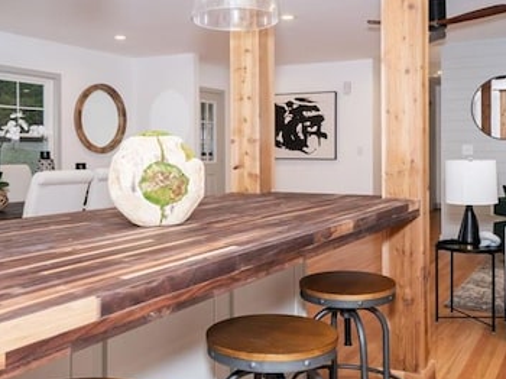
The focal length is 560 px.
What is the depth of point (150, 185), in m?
1.488
